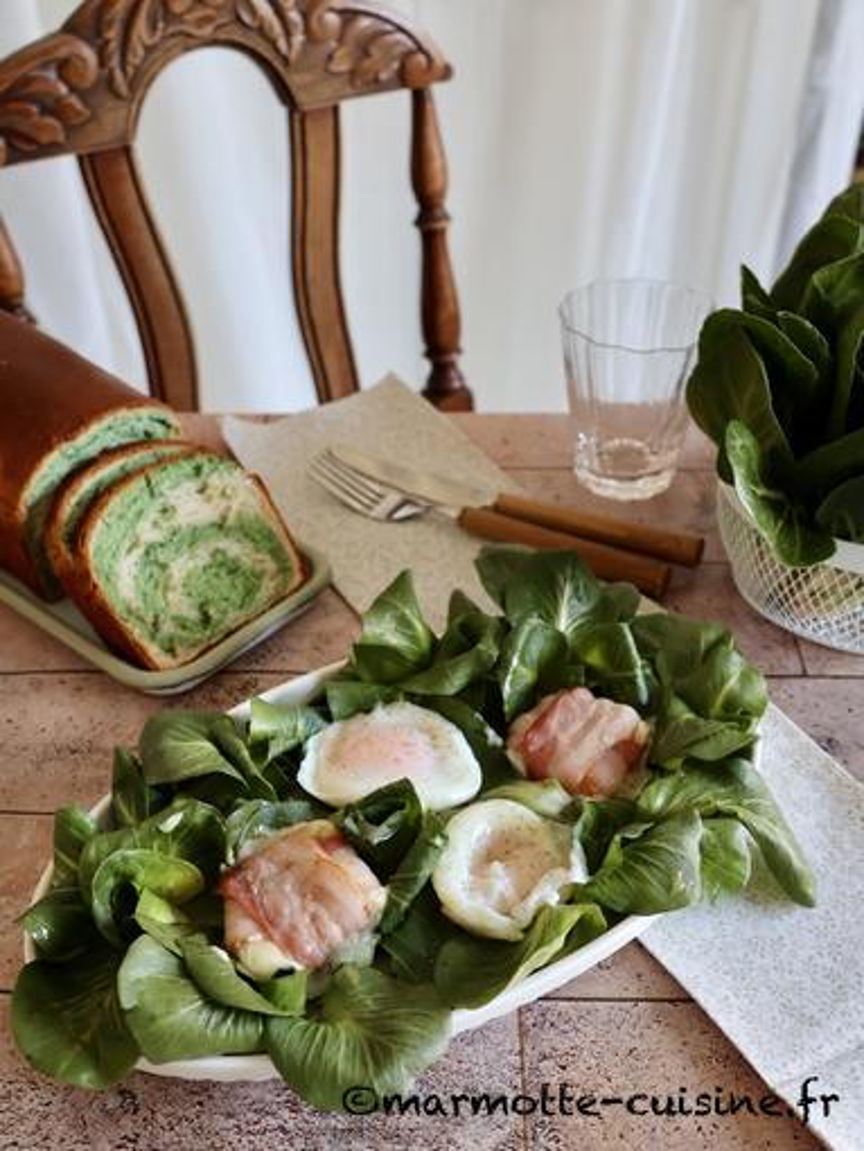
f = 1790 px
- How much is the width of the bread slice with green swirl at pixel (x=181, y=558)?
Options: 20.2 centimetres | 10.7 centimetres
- 10.7 centimetres
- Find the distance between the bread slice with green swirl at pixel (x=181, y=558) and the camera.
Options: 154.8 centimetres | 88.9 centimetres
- 88.9 centimetres
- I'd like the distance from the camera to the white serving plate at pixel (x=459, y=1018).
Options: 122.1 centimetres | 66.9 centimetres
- 66.9 centimetres
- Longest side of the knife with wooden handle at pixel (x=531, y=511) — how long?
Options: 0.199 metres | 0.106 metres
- 0.199 metres
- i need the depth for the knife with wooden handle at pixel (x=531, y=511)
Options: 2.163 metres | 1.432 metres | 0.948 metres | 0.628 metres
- 0.948 metres
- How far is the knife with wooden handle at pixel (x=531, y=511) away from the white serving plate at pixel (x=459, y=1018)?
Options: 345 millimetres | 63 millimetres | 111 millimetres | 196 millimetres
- 345 millimetres
